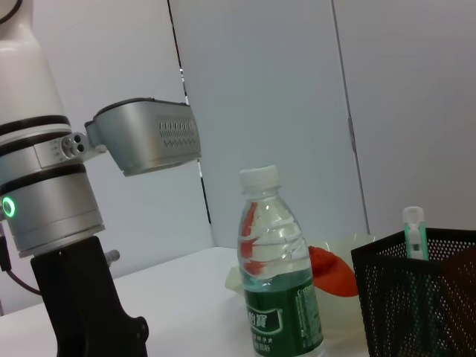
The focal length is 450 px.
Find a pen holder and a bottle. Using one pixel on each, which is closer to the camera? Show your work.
Pen holder: at (416, 298), depth ≈ 28.5 cm
Bottle: at (279, 282), depth ≈ 35.0 cm
Compare the depths: 28.5 < 35.0
Answer: pen holder
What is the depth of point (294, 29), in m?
0.660
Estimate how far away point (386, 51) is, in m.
0.554
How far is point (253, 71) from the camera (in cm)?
74.6
